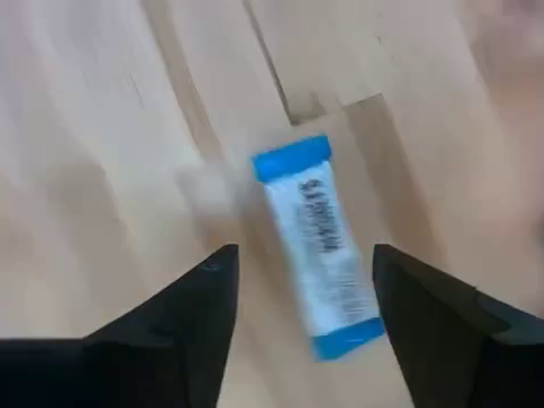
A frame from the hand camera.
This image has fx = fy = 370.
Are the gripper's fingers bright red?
No, they are black.
Of the blue-and-white bar at pixel [314, 249] and point [507, 364], is the latter farther from the camera? Yes or no?
No
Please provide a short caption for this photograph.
Slim packet on a wooden surface
How far from the camera would you say point [459, 95] is?
I'd estimate 0.164 m.
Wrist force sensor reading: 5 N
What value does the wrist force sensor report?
5 N
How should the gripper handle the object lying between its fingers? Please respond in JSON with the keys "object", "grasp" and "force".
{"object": "slim blue-and-white packet", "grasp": "close across the narrow width near the middle", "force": "gentle"}
